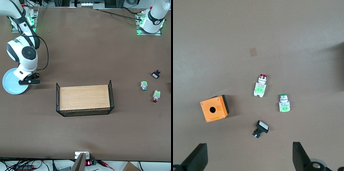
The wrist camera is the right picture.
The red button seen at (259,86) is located 14.4 in from the end effector's fingertips.
